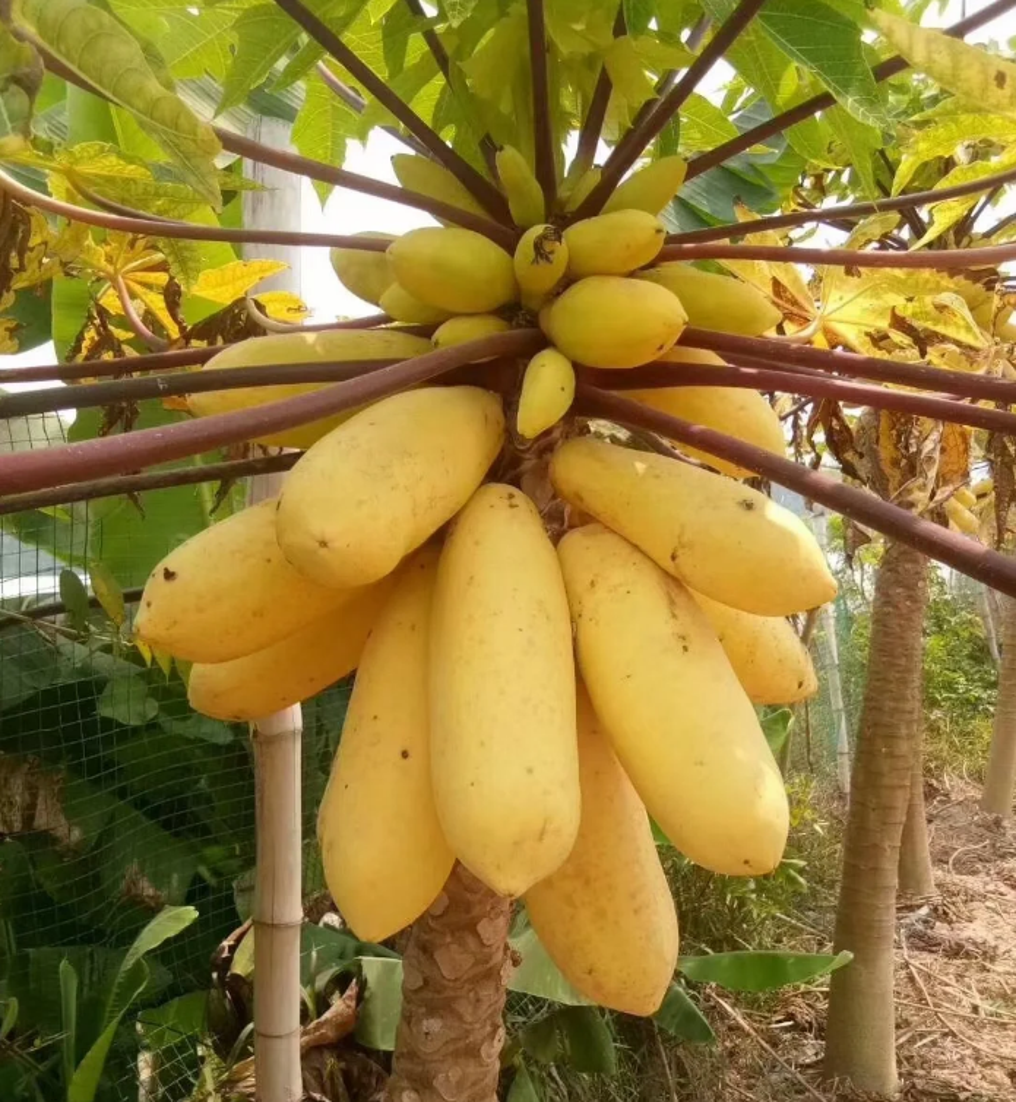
Q: From the viewpoint of this shot, is the papaya tree trunk at column 877, row 829 under 500 cm away?
A: yes
Q: Measure the cluster of papaya fruit at column 515, row 601 to the point at column 588, row 545, straight line. In cm, please.
A: 11.0
Q: How far would I have to move to get from the papaya tree trunk at column 877, row 829 to the elongated yellow papaya at column 503, row 696 in a straight line, in cm?
A: 175.6
Q: Which is nearest the camera out of the elongated yellow papaya at column 503, row 696 and the point at column 788, row 21?
A: elongated yellow papaya at column 503, row 696
